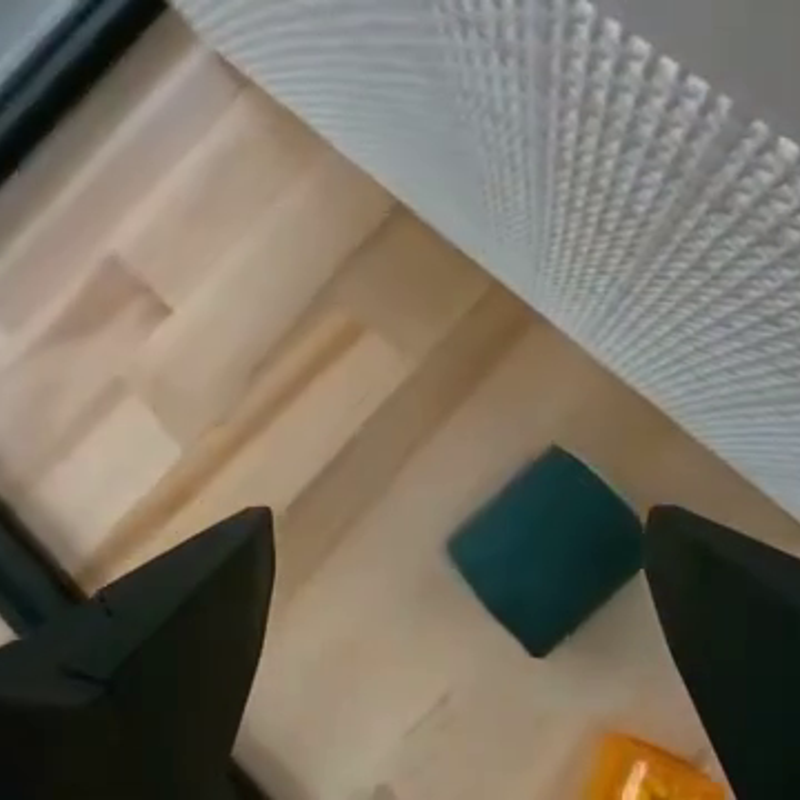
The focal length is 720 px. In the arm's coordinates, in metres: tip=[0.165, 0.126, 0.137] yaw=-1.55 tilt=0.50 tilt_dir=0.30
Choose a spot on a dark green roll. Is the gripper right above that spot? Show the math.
Dark green roll: pixel (547, 550)
Spot straight below the gripper: (489, 515)
Error right in the image ≈ 0.018 m
Error up in the image ≈ -0.010 m
Image right, in the arm's axes = (cos(yaw), sin(yaw)) = (cos(-1.55), sin(-1.55)) = (0.021, -1.000)
Image up, in the arm's axes = (-sin(yaw), cos(yaw)) = (1.000, 0.021)
Move = error right * image right + error up * image up = 0.018 * (0.021, -1.000) + (-0.010) * (1.000, 0.021) = (-0.010, -0.018) m
Goal = tip + move = (0.165, 0.126) + (-0.010, -0.018) = (0.155, 0.108) m
Length of the move = sqrt((-0.010)^2 + (-0.018)^2) = 0.021 m
Lined up (within 0.02 m)? 0.021 >= 0.02, so no
